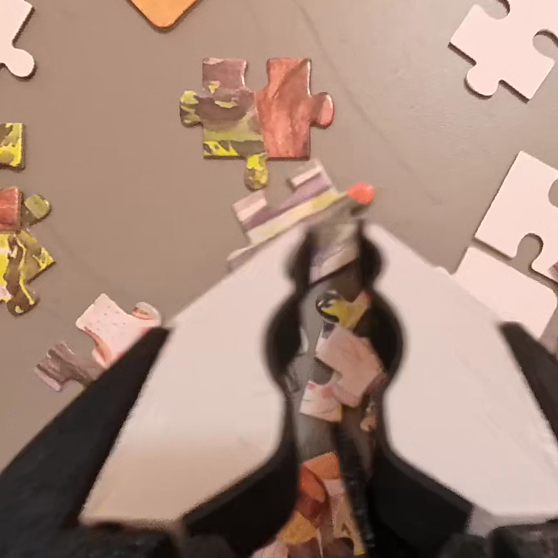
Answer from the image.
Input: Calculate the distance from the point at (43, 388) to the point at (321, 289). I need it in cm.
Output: 9.5
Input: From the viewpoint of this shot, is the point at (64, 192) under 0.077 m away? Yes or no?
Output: No
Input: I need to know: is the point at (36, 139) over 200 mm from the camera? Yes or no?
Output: No
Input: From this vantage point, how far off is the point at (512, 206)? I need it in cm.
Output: 15.1
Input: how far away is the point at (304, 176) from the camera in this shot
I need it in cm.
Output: 16.0
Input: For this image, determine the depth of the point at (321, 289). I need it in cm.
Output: 16.0
